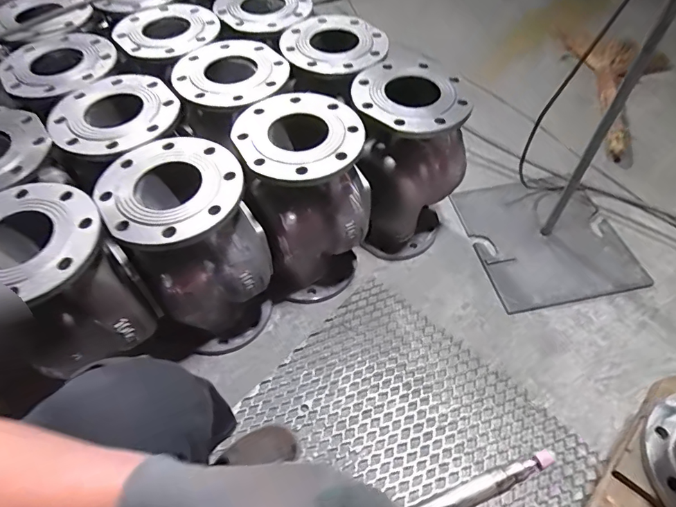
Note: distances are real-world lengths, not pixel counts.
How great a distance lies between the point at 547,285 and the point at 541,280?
16 millimetres

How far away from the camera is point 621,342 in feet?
3.033

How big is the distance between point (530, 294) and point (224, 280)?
638 mm

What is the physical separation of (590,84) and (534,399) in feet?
2.999

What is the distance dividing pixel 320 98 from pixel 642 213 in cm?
83.5

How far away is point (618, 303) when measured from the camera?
97.9 centimetres

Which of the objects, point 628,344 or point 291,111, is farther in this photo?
point 628,344

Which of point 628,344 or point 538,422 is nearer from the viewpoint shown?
point 538,422

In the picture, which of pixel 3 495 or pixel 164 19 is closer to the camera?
pixel 3 495

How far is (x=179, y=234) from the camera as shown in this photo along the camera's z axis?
0.635 meters

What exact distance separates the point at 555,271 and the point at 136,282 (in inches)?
33.52

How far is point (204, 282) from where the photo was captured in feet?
2.491

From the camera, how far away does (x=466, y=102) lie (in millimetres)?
793

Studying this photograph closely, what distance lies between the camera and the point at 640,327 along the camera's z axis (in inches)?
37.17

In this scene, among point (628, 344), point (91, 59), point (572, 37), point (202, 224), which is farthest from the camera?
point (572, 37)

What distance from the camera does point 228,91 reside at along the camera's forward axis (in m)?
0.805

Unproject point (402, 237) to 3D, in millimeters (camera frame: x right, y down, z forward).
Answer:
(140, -36, 1011)

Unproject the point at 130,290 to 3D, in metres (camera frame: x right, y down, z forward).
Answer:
(-0.330, 0.059, 0.735)

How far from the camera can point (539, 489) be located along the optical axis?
0.771 m

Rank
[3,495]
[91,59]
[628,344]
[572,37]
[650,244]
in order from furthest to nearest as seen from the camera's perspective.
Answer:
[572,37]
[650,244]
[628,344]
[91,59]
[3,495]

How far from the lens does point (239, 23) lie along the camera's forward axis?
3.044 feet

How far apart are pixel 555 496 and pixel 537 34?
4.415 feet

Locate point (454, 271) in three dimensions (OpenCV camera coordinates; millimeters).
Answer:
(257, 39, 1023)
